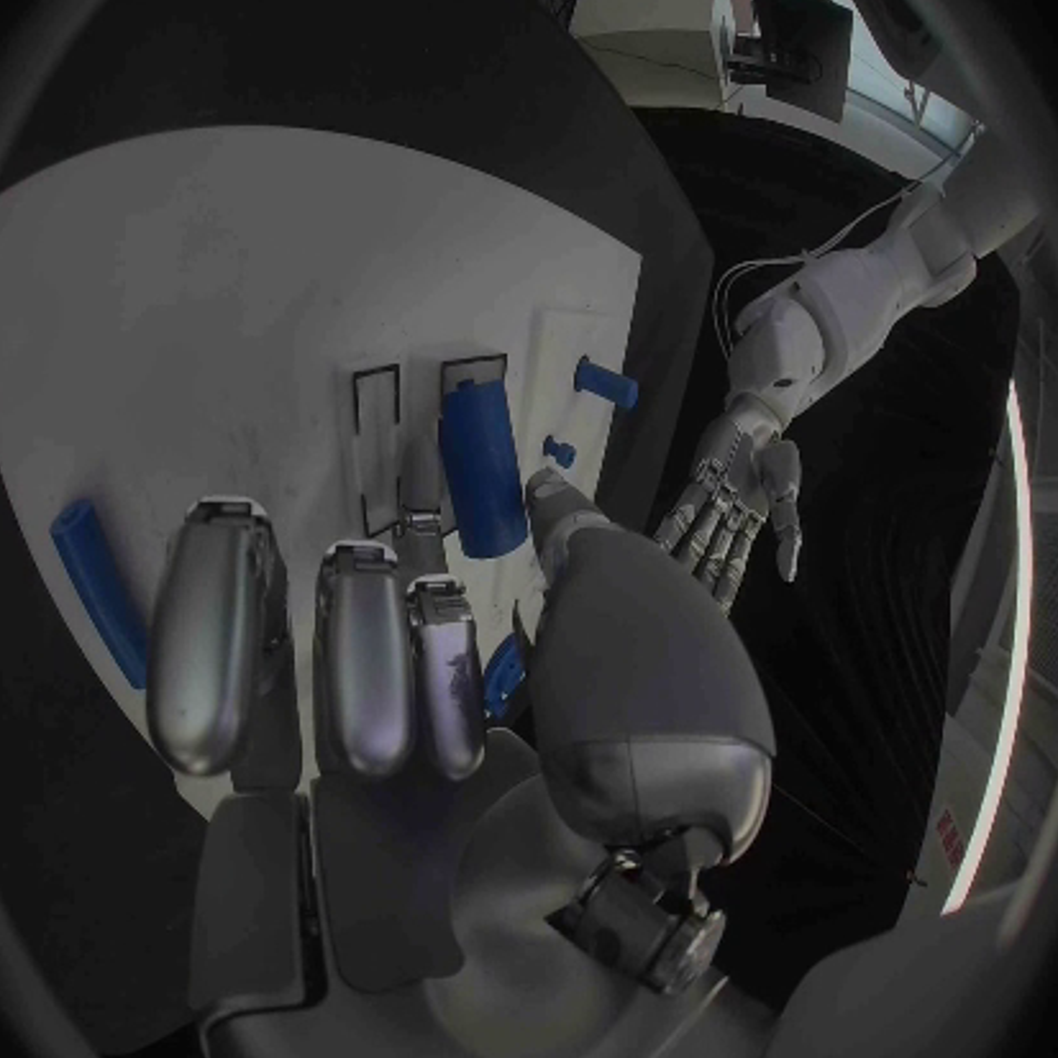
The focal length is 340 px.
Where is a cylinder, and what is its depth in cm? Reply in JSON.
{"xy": [475, 431], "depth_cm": 13.2}
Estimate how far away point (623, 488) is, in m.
0.451
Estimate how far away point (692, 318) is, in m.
0.466
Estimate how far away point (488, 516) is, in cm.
14.1
